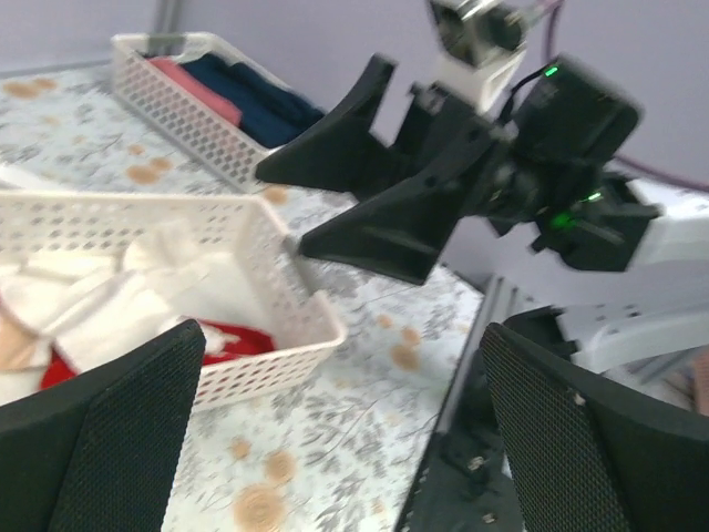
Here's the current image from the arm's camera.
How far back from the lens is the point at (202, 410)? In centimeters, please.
41.7 centimeters
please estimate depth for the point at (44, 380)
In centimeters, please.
35.8 centimeters
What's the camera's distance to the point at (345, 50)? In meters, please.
0.770 meters
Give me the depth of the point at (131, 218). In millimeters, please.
467 millimeters
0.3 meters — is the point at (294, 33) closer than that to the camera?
no
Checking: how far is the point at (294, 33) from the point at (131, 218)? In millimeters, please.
482 millimeters
